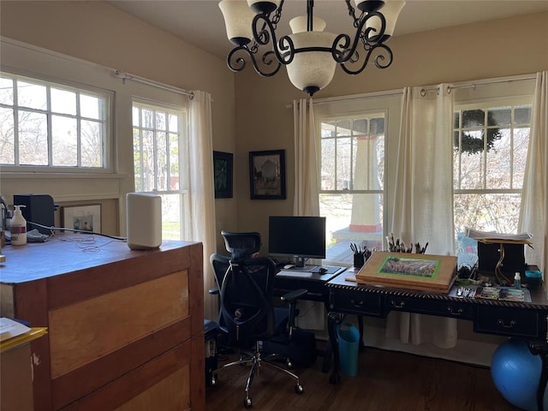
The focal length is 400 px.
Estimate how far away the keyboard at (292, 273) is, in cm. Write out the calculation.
Edge pixels: (278, 272), (312, 275)
Actual size ≈ 28.4 cm
Size in the image = √((312 − 278)² + (275 − 272)²) = 34 px
Depth = focal length × actual size / size in the image = 400 × 28.4 / 34 = 334.1 cm
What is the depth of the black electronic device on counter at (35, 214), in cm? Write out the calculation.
Edge pixels: (13, 205), (55, 205)
Actual size ≈ 20.0 cm
Size in the image = 55 − 13 = 42 px
Depth = focal length × actual size / size in the image = 400 × 20.0 / 42 = 190.5 cm
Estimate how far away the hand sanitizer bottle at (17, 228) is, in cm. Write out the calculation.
Edge pixels: (18, 205), (18, 245)
Actual size ≈ 15.1 cm
Size in the image = 245 − 205 = 40 px
Depth = focal length × actual size / size in the image = 400 × 15.1 / 40 = 151.0 cm
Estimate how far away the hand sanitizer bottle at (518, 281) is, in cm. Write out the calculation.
Edge pixels: (517, 272), (517, 288)
Actual size ≈ 11.0 cm
Size in the image = 288 − 272 = 16 px
Depth = focal length × actual size / size in the image = 400 × 11.0 / 16 = 275.0 cm
